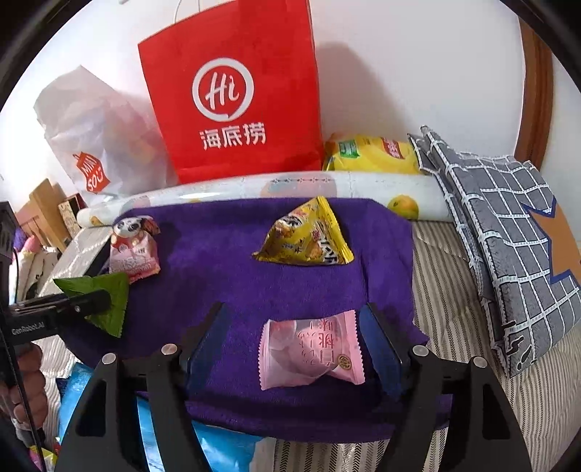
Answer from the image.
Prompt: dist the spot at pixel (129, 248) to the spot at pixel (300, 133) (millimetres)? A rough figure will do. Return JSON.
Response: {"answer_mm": 235}

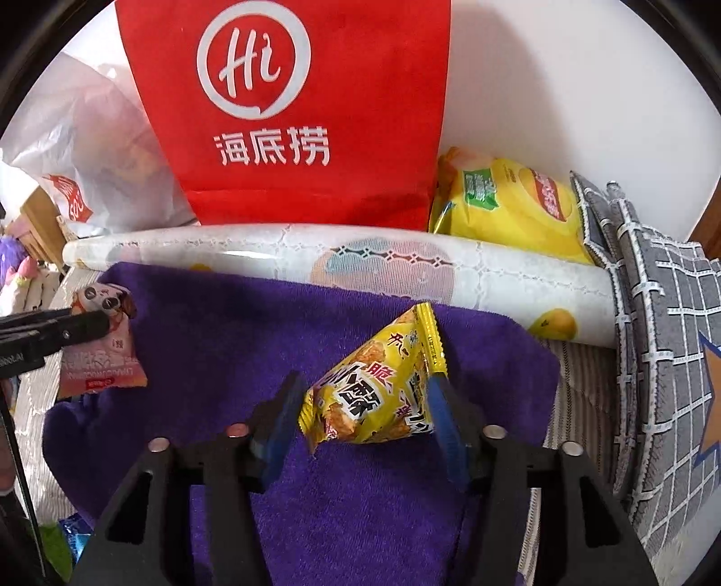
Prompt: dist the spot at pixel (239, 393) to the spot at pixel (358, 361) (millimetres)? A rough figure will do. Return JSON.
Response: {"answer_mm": 89}

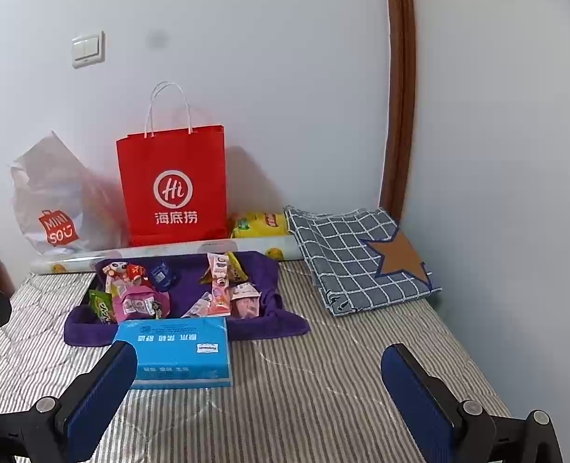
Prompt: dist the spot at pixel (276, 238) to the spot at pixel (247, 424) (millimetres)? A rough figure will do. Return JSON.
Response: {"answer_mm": 409}

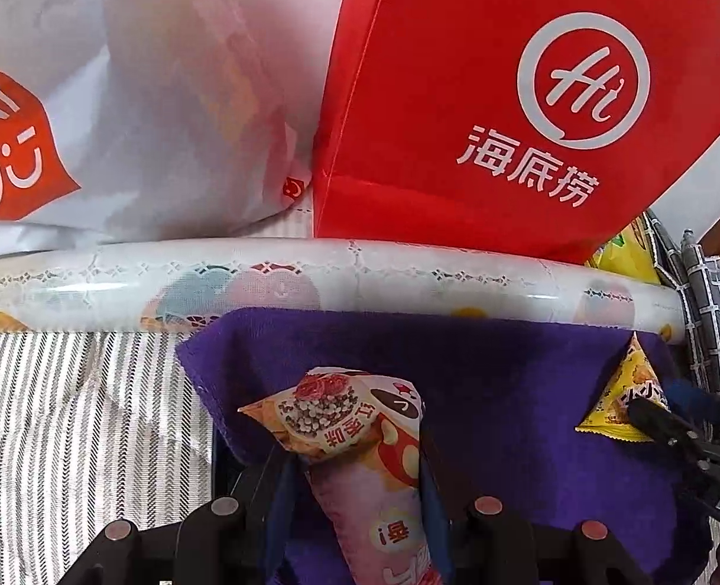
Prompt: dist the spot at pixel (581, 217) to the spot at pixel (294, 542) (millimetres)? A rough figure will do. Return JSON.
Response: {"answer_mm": 252}

